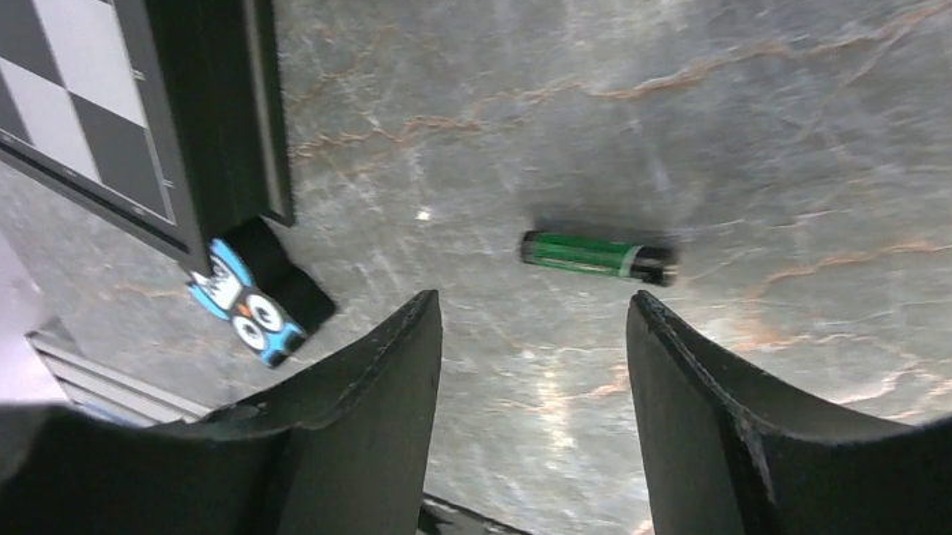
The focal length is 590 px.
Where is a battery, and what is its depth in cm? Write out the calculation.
Position in the image: (557, 251)
Edges: (522, 243), (676, 268)
Size in the image = √((676 − 522)² + (268 − 243)²) = 156 px
Real size ≈ 4.3 cm
Depth = focal length × real size / size in the image = 590 × 4.3 / 156 = 16.3 cm
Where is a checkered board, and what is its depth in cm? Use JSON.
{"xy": [60, 94], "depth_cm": 18.3}
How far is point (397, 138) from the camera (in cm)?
17.8
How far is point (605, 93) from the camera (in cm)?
14.0
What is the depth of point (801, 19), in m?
0.11
